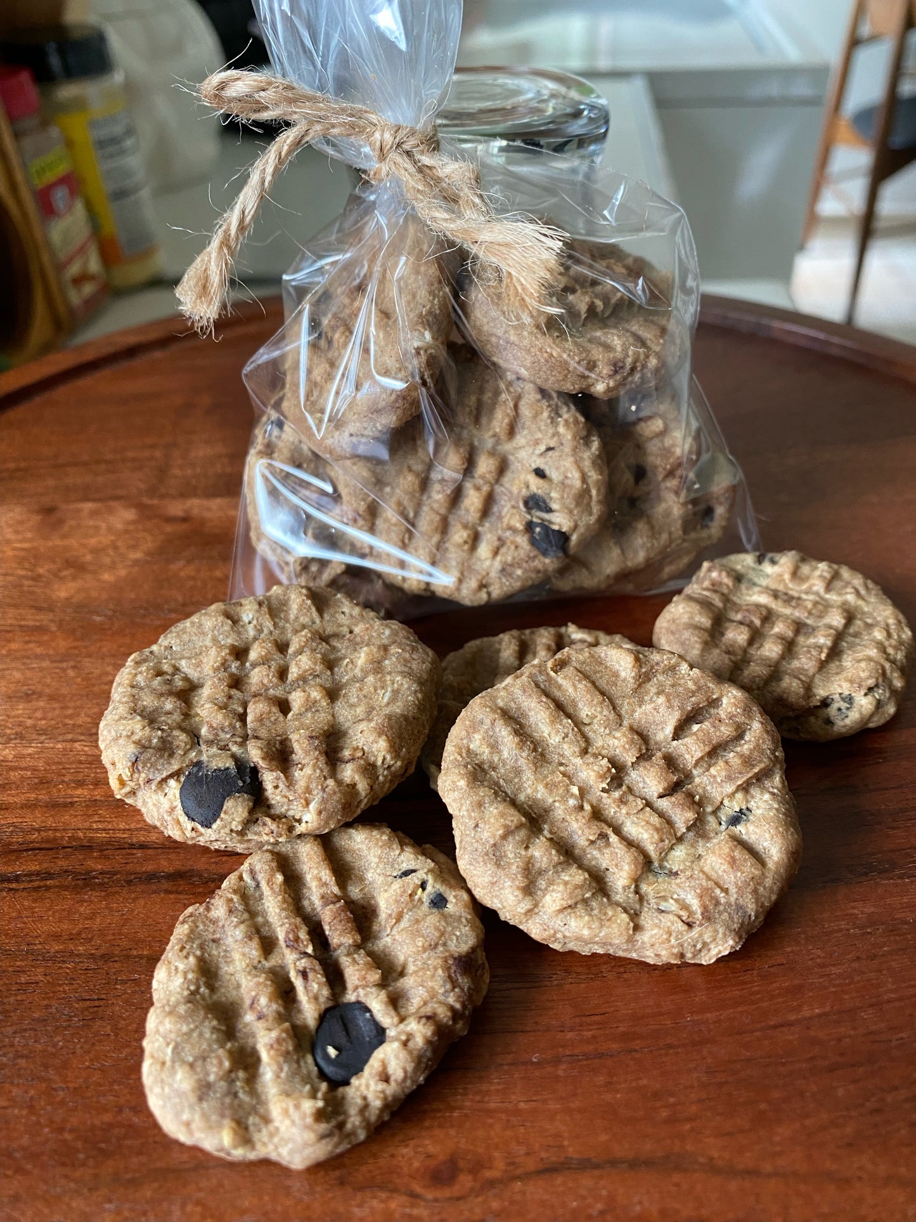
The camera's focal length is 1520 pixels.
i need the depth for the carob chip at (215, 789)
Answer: 10.6 inches.
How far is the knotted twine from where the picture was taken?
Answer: 11.6 inches.
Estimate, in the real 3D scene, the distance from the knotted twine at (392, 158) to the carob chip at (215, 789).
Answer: 5.0 inches.
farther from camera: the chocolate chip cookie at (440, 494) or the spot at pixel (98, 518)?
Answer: The spot at pixel (98, 518).
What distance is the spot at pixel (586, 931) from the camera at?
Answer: 10.1 inches.
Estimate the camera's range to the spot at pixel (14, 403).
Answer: 15.8 inches.
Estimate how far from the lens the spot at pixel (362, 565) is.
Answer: 12.8 inches.
